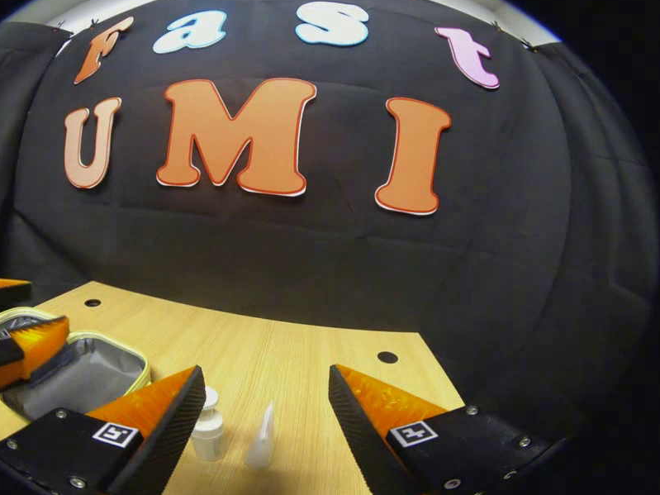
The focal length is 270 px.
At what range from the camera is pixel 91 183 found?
517 mm

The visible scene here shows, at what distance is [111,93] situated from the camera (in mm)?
446

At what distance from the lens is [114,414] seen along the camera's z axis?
61mm

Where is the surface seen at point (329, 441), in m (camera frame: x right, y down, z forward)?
(0.025, 0.365, 0.336)

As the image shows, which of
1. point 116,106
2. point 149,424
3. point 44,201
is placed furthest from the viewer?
point 44,201

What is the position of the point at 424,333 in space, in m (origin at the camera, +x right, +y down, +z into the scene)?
(0.297, 0.284, 0.734)

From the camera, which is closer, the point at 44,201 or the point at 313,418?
the point at 313,418

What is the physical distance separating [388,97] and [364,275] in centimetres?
49.4

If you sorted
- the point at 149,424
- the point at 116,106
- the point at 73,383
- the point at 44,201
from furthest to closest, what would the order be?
the point at 44,201
the point at 116,106
the point at 73,383
the point at 149,424

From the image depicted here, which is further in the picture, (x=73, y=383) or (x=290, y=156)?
(x=290, y=156)

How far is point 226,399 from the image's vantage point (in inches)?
15.23

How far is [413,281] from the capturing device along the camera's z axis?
26.53 inches

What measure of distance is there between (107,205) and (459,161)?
3.109ft

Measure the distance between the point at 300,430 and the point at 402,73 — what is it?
2.850 ft

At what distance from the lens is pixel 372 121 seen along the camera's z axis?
1.760 feet

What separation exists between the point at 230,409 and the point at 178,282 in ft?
1.444

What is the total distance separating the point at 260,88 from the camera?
49.5 centimetres

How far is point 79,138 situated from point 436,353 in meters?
1.369

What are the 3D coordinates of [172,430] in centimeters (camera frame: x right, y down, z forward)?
(-5.9, 8.7, 7.0)

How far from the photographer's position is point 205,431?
214mm

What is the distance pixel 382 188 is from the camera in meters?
0.587

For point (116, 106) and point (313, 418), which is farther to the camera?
point (116, 106)

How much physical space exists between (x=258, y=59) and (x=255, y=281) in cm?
64.7
